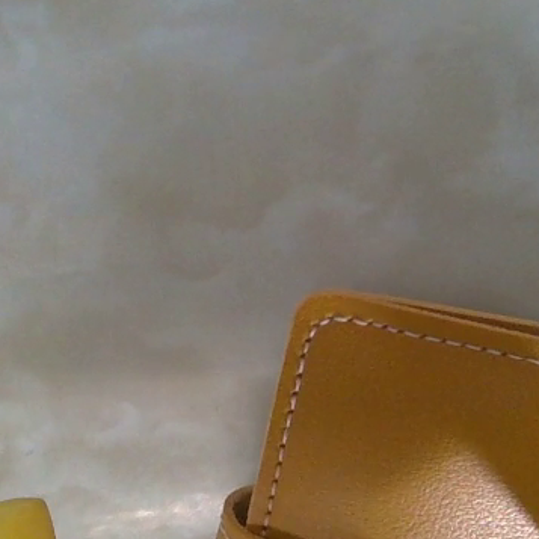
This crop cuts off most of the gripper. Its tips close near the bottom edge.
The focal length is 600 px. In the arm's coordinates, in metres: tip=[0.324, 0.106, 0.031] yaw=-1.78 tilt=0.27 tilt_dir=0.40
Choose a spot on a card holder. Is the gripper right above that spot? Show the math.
Card holder: pixel (459, 452)
Where the gripper would land: (314, 522)
Offset right in the picture ≈ 0.023 m
Offset up in the picture ≈ 0.013 m
Picture right, in the arm's axes = (cos(yaw), sin(yaw)) = (cos(-1.78), sin(-1.78)) = (-0.208, -0.978)
Picture up, in the arm's axes = (-sin(yaw), cos(yaw)) = (0.978, -0.208)
Move = offset right · picture right + offset up · picture up = 0.023 · (-0.208, -0.978) + 0.013 · (0.978, -0.208) = (0.008, -0.025) m
Goal = tip + move = (0.324, 0.106) + (0.008, -0.025) = (0.332, 0.081) m
Length of the move = √(0.008² + (-0.025)²) = 0.026 m
Lined up (within 0.02 m)? 0.026 ≥ 0.02, so no
